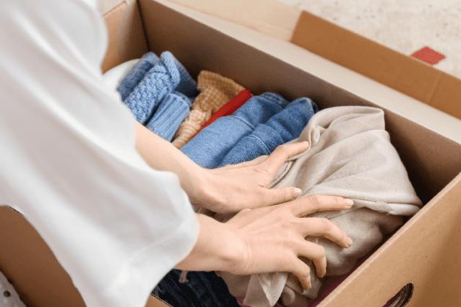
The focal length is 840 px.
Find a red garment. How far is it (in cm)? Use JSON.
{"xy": [226, 109], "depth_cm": 119.8}
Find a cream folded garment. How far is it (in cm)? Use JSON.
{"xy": [343, 174], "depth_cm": 99.6}
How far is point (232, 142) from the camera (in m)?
1.10
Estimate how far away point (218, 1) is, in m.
1.30
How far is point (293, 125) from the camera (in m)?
1.12
